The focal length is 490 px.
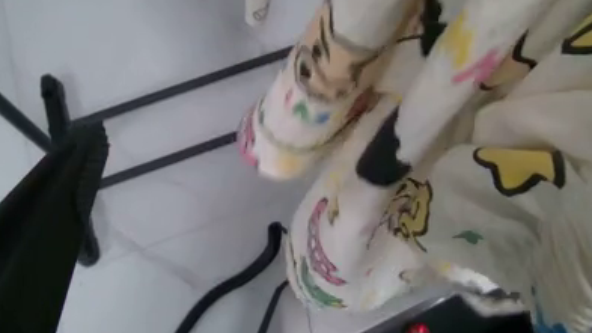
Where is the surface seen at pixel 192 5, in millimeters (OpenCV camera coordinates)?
(-229, -354, 1050)

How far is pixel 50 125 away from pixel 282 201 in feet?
1.538

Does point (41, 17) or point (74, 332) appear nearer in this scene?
point (74, 332)

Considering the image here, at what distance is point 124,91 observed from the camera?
3.162ft

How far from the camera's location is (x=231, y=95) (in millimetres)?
959

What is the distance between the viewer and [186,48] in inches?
39.58

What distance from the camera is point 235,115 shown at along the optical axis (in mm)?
951

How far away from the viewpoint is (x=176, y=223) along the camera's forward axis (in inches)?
33.88

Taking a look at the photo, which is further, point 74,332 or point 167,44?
point 167,44

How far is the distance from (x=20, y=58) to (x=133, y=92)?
27.7cm

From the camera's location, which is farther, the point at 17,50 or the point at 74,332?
the point at 17,50

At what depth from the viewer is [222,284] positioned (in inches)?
32.40

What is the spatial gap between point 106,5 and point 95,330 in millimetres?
689

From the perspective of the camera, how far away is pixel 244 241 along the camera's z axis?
85.3cm

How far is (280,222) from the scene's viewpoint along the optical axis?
2.855 feet

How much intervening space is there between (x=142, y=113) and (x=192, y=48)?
0.178 meters

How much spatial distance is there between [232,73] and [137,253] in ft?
1.297

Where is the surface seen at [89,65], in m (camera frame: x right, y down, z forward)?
(-0.432, -0.211, 0.985)

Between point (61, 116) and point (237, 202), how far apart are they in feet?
1.281

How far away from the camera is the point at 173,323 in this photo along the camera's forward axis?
799 millimetres

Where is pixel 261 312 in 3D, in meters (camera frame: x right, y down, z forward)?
(-0.058, 0.240, 0.809)
